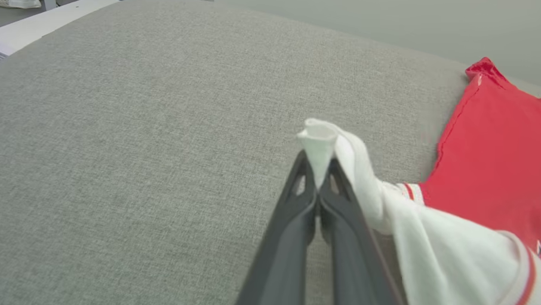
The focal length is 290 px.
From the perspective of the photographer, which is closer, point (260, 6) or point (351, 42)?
point (351, 42)

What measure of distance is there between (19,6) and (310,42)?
116.3 cm

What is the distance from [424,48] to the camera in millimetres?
596

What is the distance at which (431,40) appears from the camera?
583 mm

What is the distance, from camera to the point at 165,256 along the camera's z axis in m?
0.17

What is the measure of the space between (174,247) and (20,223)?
8.8 centimetres

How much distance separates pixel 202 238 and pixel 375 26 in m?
0.60

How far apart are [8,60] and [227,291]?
31.7 centimetres

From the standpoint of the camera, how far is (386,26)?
1.945ft

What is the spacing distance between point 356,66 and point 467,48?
432mm

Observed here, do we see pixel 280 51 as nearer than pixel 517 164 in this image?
No

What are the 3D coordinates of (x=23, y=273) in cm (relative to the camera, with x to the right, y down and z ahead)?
(-12.8, 6.3, 16.3)

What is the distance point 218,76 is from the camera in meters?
0.28

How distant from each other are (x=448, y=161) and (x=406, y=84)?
11.4 centimetres

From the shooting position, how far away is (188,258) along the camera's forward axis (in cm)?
17.2

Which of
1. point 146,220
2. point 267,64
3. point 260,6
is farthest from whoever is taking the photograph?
point 260,6

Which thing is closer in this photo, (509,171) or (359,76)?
(509,171)

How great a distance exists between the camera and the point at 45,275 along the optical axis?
16.3 centimetres

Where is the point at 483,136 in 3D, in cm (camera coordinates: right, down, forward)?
(19.9, -1.5, 24.8)

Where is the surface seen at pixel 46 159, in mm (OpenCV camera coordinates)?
(-147, 4, 207)

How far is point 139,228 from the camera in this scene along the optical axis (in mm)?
180

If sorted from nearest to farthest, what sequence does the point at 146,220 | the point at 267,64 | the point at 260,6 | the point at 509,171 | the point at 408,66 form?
1. the point at 146,220
2. the point at 509,171
3. the point at 267,64
4. the point at 408,66
5. the point at 260,6

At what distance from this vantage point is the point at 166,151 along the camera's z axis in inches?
8.48
